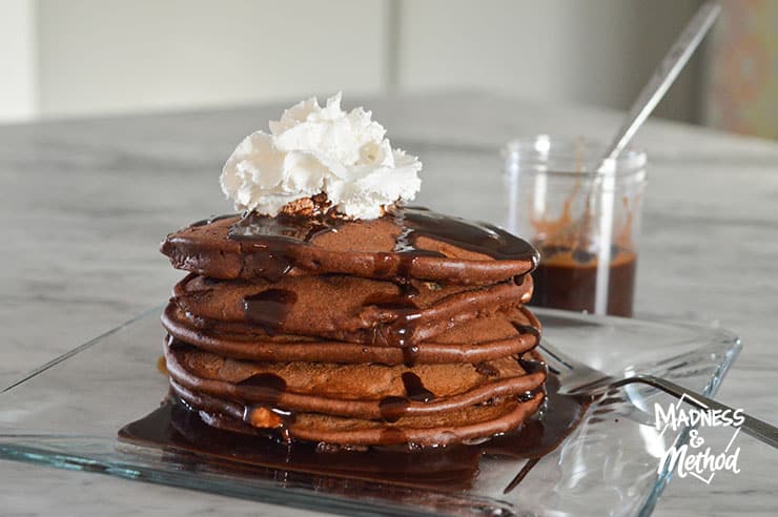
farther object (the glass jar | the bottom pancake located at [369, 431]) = glass jar
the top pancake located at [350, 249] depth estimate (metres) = 0.546
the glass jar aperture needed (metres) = 0.058
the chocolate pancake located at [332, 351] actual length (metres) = 0.114
